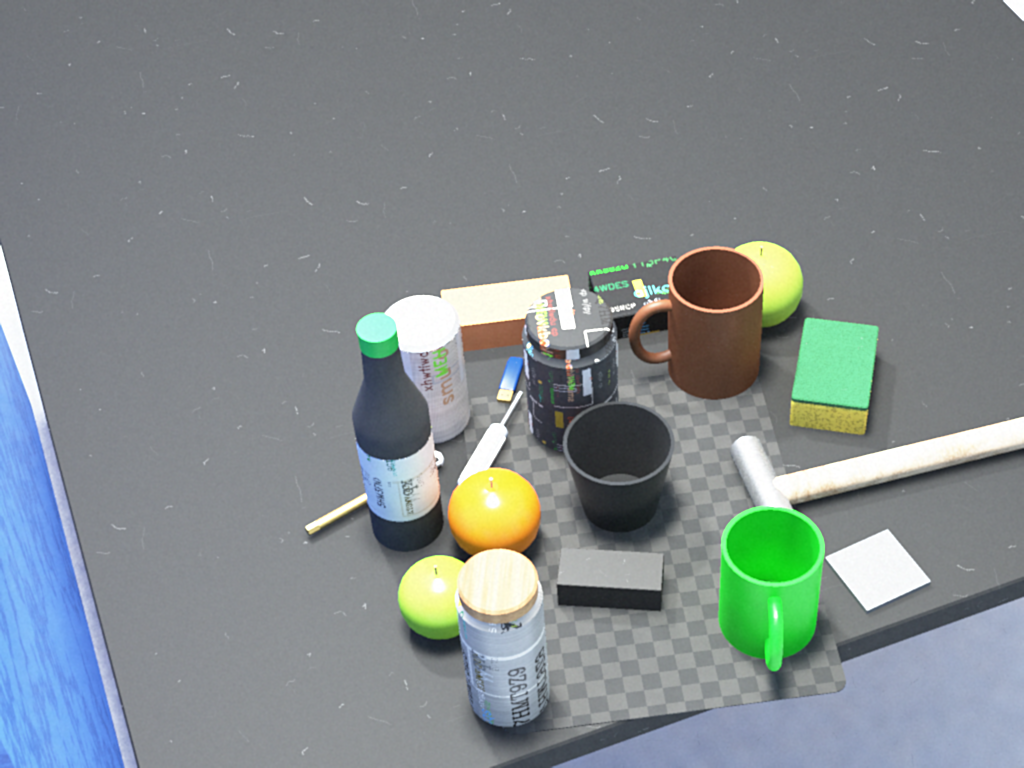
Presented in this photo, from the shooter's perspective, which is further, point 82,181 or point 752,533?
point 82,181

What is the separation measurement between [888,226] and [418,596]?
628 mm

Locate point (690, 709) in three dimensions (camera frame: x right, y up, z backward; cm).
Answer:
(13.5, -24.6, -135.0)

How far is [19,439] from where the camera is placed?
80.72 inches

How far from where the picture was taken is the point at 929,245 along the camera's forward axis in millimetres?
1684

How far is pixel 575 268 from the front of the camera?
1.691m

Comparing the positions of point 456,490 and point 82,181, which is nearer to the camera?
point 456,490

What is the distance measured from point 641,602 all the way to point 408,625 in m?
0.185

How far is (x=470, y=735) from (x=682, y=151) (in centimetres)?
70.3

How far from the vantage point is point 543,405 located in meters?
1.493

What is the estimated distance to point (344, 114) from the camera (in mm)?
1872

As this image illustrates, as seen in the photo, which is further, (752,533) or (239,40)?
(239,40)

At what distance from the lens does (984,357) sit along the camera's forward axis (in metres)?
1.582

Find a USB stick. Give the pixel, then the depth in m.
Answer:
(510, 380), 1.584 m

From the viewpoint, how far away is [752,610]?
1337 millimetres

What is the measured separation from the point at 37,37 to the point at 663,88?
2.311 feet

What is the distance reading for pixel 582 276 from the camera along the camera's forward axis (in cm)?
168.3

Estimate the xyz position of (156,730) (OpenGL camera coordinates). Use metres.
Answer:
(-0.271, -0.265, -1.366)

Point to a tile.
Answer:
(877, 571)
